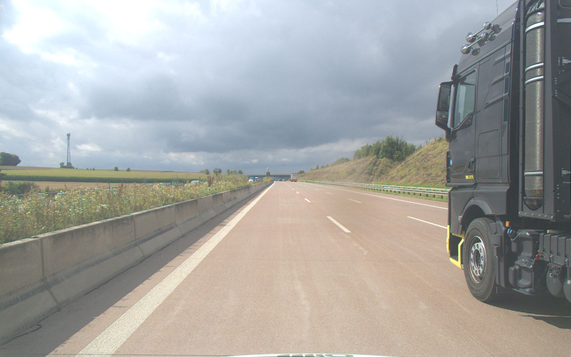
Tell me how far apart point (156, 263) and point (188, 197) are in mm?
6557

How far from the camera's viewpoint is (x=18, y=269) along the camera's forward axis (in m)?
4.96

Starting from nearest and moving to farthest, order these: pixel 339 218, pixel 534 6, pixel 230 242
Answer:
pixel 534 6 → pixel 230 242 → pixel 339 218

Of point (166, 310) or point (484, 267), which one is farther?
point (484, 267)

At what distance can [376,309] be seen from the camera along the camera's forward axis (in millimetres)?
5758

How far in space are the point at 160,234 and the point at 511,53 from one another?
7.83m

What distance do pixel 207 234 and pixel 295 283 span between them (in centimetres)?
634

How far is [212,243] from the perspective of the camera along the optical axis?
11337 millimetres

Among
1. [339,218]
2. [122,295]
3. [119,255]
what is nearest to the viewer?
[122,295]

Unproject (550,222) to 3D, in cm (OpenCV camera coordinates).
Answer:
(253, 44, 467)

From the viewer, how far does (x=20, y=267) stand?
4992 millimetres

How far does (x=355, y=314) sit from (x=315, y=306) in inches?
20.1

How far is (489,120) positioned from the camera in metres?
6.18

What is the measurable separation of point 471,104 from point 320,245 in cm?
593

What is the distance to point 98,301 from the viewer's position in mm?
5994

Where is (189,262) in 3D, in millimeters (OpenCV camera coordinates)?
(-1838, 1501, 8747)

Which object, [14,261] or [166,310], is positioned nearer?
[14,261]

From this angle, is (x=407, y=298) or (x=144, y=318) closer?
(x=144, y=318)

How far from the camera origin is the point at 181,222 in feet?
43.0

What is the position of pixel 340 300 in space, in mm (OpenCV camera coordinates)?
(652, 1524, 6160)

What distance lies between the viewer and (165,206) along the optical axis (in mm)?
11698

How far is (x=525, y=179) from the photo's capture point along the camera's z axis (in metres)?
5.22

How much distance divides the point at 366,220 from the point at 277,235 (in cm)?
613
